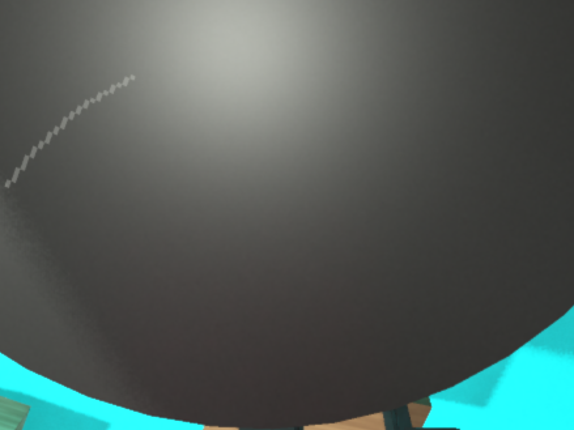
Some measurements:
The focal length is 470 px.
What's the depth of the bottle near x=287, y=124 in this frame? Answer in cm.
1.5 centimeters.

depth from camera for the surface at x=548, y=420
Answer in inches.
It's roughly 10.0 inches from the lens.

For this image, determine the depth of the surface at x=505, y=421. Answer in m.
It's roughly 0.255 meters from the lens.

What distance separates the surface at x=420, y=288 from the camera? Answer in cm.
About 1.8 centimeters from the camera.

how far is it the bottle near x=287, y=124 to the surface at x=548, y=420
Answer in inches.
It comes to 11.8 inches.

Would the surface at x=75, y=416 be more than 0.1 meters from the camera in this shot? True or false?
true

